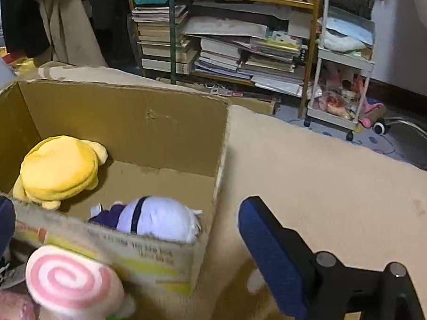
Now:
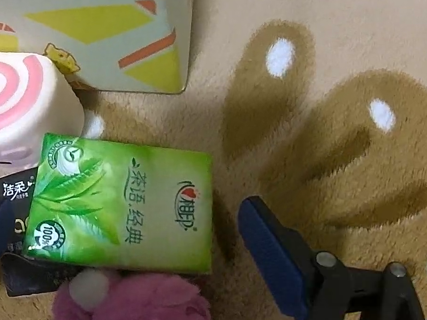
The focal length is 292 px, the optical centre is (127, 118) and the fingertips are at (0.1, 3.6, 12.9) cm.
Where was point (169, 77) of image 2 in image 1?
[182, 291]
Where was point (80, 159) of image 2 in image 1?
out of view
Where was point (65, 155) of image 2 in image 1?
out of view
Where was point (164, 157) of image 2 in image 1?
out of view
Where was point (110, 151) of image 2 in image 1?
out of view
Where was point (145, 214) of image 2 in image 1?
out of view
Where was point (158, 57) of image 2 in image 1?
[178, 285]
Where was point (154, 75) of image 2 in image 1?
[174, 289]
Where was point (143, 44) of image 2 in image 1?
[171, 279]
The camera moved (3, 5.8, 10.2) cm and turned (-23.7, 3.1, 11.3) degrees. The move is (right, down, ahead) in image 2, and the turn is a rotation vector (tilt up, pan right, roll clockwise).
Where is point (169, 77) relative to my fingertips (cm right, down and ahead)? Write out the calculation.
Same point in image 1: (182, 291)
Lens distortion: too large to triangulate
Depth ≈ 14.4 cm
Right of the camera = (x - centre x) × depth / focal length = (169 - 127) × 14.4 / 292 = 2.1 cm
Down from the camera = (y - centre y) × depth / focal length = (77 - 118) × 14.4 / 292 = -2.0 cm
From the fingertips = (right, down, depth) - fingertips = (2.1, -2.0, 14.4) - (0.1, 3.6, 12.9) = (2.0, -5.6, 1.5) cm
Is that point where the fingertips would close? no
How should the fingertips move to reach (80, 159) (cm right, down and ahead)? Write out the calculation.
Same point in image 1: out of view, so can't triangulate
Depth ≈ 11.4 cm
Right of the camera = (x - centre x) × depth / focal length = (80 - 127) × 11.4 / 292 = -1.8 cm
Down from the camera = (y - centre y) × depth / focal length = (159 - 118) × 11.4 / 292 = 1.6 cm
From the fingertips = (right, down, depth) - fingertips = (-1.8, 1.6, 11.4) - (0.1, 3.6, 12.9) = (-1.9, -2.0, -1.5) cm
Is that point where the fingertips would close? no
